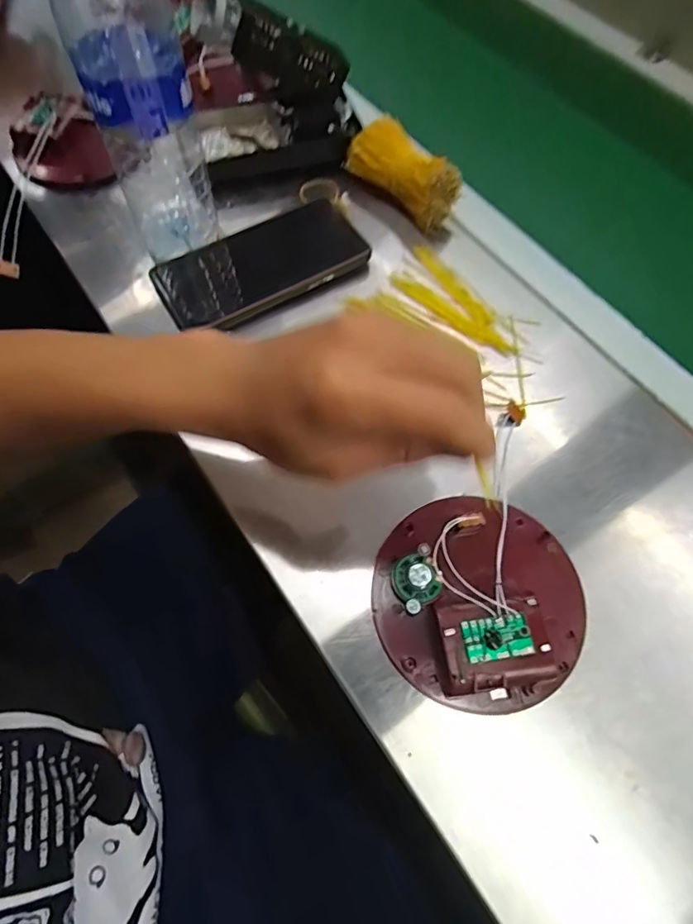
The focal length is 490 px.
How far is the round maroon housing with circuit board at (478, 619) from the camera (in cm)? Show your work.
Edges: (478, 496), (478, 713)
Physical size ~ 12.4 cm
Size in the image = 713 - 496 = 217 px
Distance from the camera = focal length * physical size / size in the image = 490 * 12.4 / 217 = 28.0 cm
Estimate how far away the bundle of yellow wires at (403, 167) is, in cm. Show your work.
Edges: (355, 136), (450, 213)
Physical size ~ 10.2 cm
Size in the image = sqrt((450 - 355)**2 + (213 - 136)**2) = 122 px
Distance from the camera = focal length * physical size / size in the image = 490 * 10.2 / 122 = 41.0 cm
